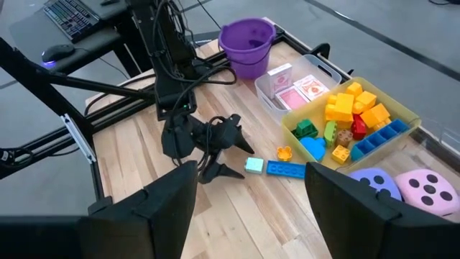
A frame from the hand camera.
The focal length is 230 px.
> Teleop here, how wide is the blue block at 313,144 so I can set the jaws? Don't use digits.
Six centimetres
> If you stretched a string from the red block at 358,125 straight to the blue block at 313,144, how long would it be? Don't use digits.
Twelve centimetres
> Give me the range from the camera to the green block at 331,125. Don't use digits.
Fifty-seven centimetres
